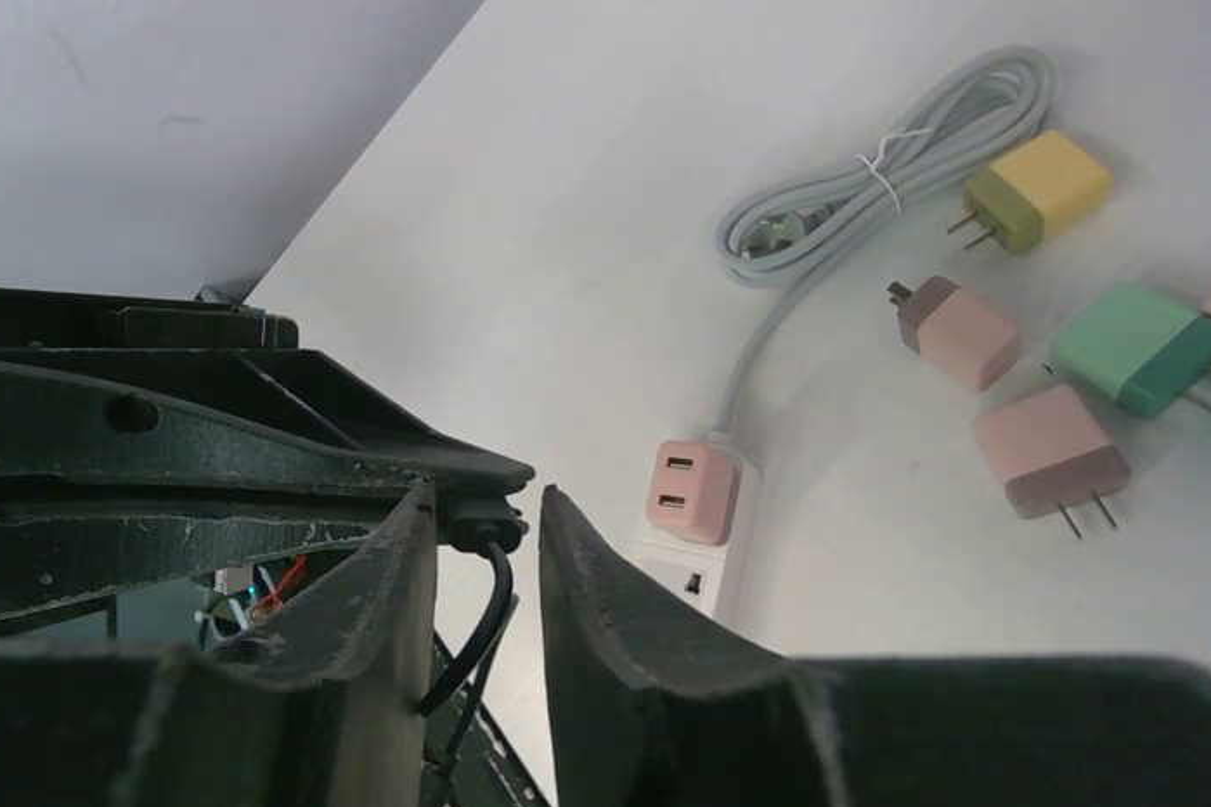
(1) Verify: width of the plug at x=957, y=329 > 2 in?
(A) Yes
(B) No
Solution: (B) No
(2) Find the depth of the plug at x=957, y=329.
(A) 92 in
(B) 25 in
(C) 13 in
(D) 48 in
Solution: (C) 13 in
